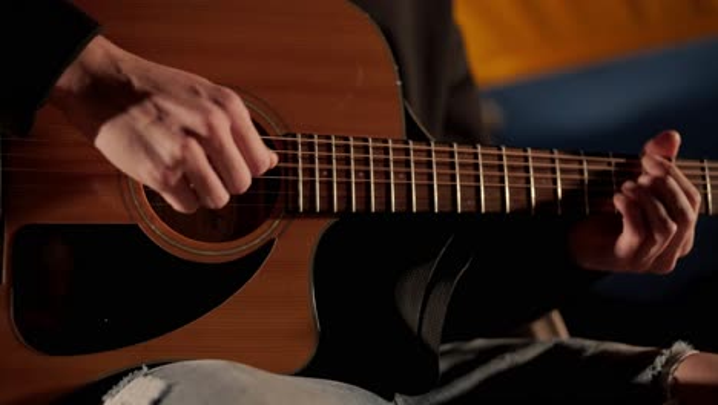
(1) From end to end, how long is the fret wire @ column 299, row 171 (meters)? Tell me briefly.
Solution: 0.055 metres, roughly.
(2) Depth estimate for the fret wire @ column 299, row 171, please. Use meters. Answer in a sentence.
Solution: The depth is 0.862 metres.
